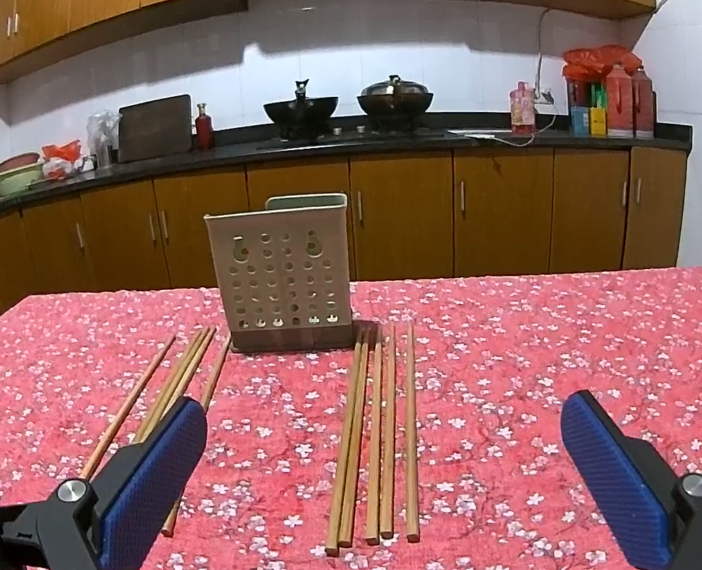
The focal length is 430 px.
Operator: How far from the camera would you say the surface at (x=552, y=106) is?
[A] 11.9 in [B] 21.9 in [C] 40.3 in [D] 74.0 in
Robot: D
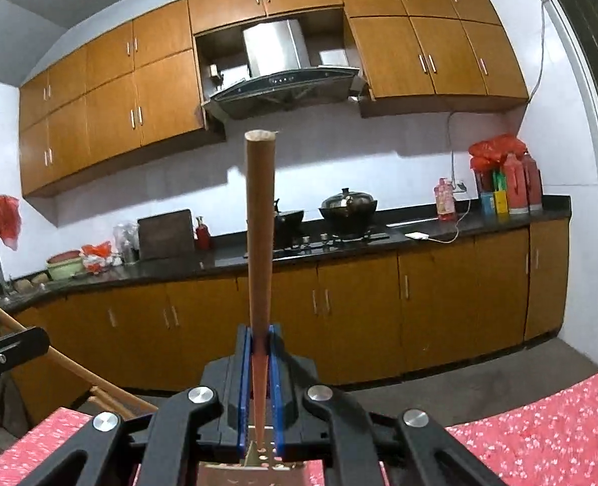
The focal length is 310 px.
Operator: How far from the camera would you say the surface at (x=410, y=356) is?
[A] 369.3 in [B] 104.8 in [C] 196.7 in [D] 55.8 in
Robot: D
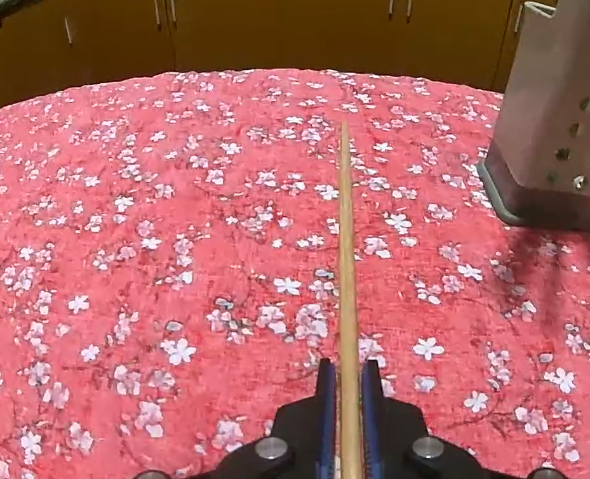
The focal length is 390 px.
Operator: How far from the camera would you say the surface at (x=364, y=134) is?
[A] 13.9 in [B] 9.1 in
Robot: B
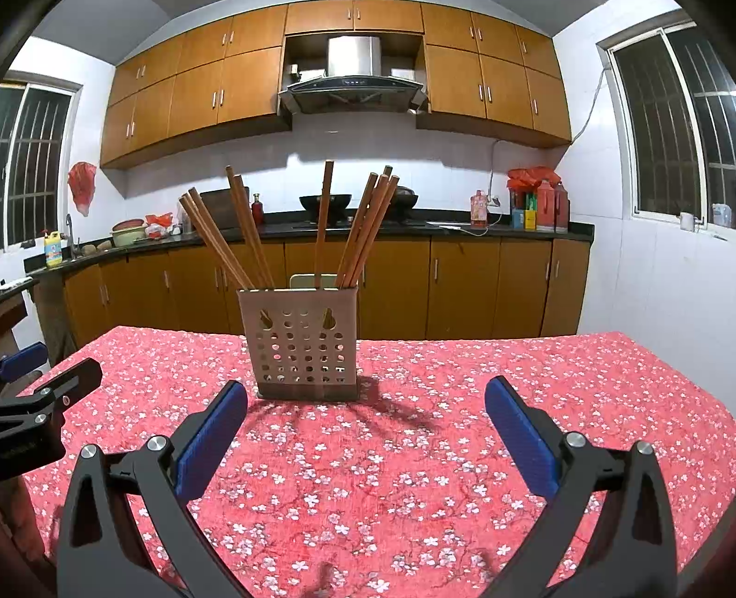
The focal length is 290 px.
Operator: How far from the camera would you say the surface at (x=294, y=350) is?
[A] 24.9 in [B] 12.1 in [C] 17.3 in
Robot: B
